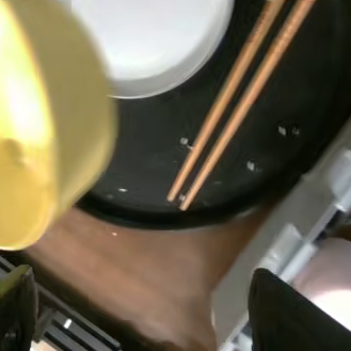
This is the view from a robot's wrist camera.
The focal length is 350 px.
the pink cup @ (342, 293) position wrt fingertips = 14cm right; 11cm down; 10cm forward
left or right from the jaws to the wooden chopsticks @ (251, 90) = right
the wooden chopsticks @ (251, 90) offset from the jaw tips along pointing direction = 25cm
